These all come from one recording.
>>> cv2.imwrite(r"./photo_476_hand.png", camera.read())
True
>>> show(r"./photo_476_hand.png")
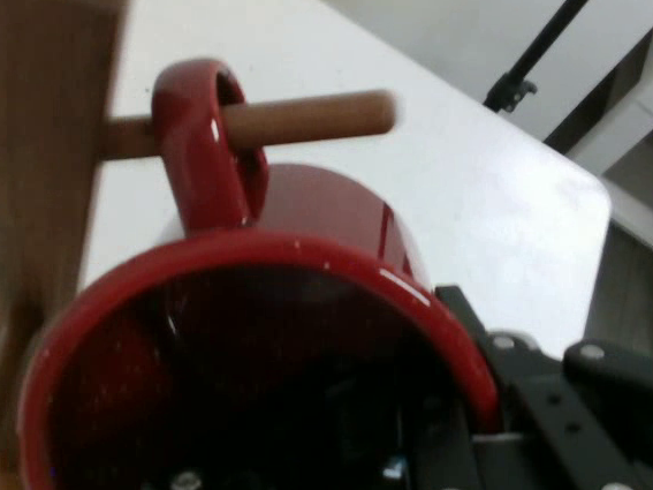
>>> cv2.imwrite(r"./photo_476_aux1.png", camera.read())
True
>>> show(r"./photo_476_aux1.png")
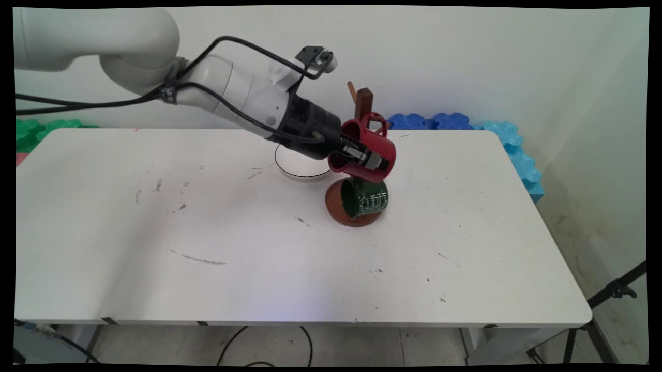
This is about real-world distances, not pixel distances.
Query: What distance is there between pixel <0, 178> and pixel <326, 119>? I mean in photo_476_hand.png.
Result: 7 cm
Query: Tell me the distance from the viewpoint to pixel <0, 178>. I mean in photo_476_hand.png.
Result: 15 cm
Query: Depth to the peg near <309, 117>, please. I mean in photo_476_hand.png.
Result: 14 cm
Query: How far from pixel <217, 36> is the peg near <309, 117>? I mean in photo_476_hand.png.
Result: 44 cm
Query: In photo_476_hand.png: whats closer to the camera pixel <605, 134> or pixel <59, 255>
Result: Pixel <59, 255>
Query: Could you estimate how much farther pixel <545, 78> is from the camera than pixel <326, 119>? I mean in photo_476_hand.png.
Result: 91 cm
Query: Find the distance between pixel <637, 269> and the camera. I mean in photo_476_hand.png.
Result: 148 cm
